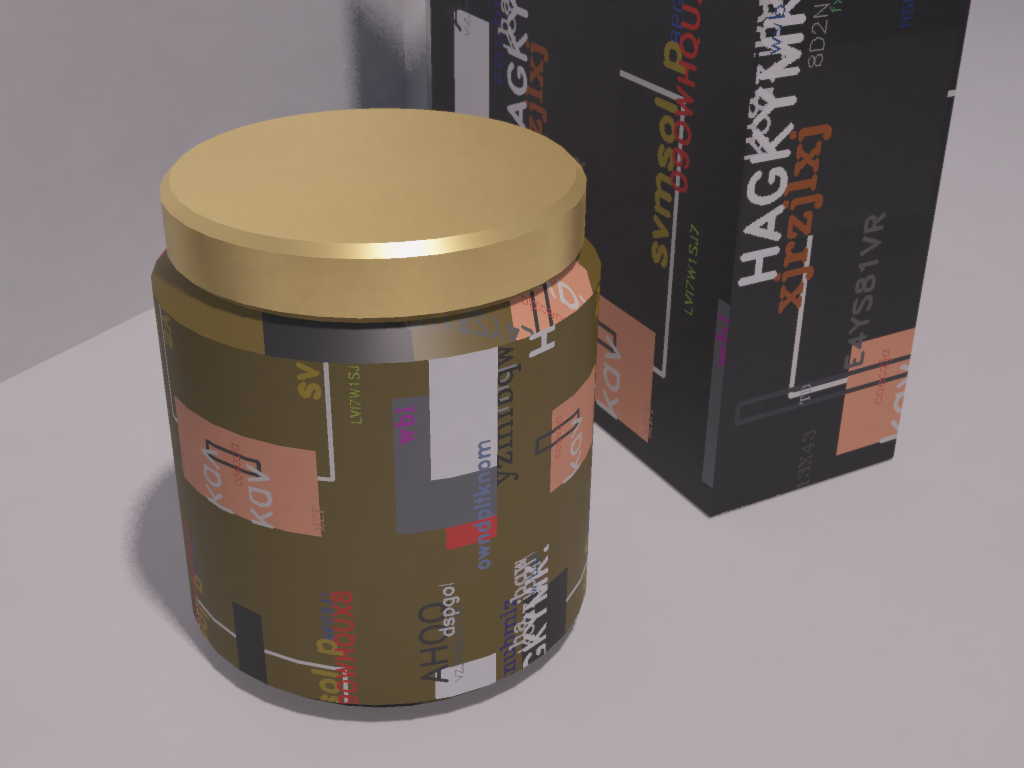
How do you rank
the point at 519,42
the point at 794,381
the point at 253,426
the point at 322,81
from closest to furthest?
1. the point at 253,426
2. the point at 794,381
3. the point at 519,42
4. the point at 322,81

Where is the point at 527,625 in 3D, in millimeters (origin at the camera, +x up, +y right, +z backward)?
(-49, 3, -273)

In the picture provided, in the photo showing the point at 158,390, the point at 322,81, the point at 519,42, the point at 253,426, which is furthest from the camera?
the point at 322,81

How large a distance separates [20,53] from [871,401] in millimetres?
251

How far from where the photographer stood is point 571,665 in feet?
0.943

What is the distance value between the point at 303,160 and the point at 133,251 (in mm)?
184

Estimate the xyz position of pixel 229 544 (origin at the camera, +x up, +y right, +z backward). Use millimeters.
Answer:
(-31, -55, -260)

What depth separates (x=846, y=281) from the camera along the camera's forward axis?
32.5cm

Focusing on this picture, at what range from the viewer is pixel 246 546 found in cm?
25.7

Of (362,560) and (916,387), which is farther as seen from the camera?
(916,387)

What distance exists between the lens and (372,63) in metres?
0.513

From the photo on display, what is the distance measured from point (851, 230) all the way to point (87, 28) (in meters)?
0.227

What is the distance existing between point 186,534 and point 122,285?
17.3 cm

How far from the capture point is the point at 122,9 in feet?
1.313

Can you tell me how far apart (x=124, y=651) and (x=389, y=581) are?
74 millimetres

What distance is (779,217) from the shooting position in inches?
12.00

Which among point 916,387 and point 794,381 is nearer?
point 794,381

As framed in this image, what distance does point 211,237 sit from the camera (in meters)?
0.233

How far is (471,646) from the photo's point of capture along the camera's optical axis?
0.266 meters

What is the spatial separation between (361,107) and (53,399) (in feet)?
0.602

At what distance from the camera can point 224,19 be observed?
0.438 m

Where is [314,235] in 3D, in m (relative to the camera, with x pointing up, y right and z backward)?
(0.025, -0.034, -0.229)
